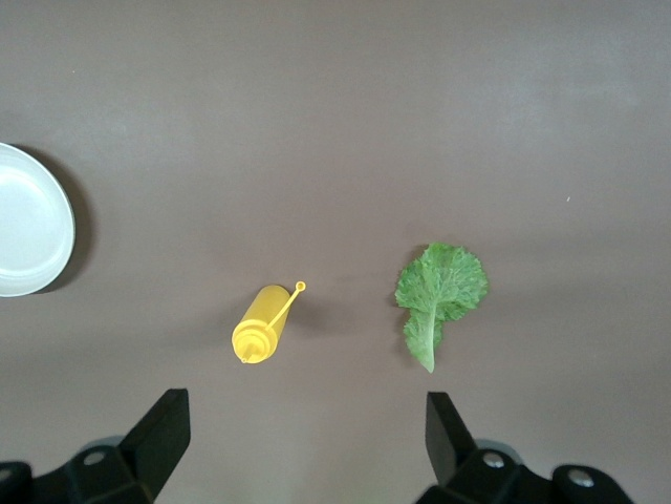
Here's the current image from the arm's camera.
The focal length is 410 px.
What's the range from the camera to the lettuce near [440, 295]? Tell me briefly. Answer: About 53.9 centimetres from the camera.
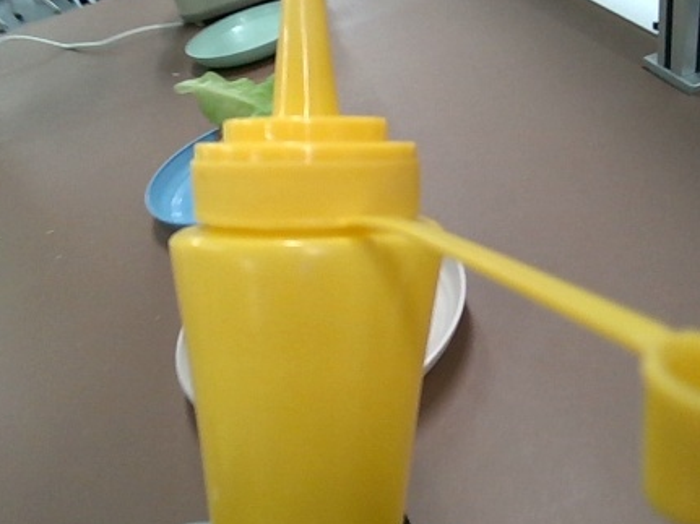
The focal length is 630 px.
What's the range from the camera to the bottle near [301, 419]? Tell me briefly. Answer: About 9.6 centimetres from the camera.
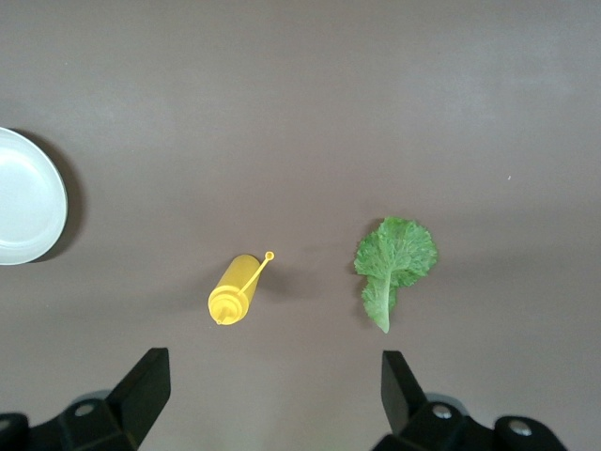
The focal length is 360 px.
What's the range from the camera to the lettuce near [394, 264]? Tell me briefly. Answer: About 53.9 centimetres from the camera.
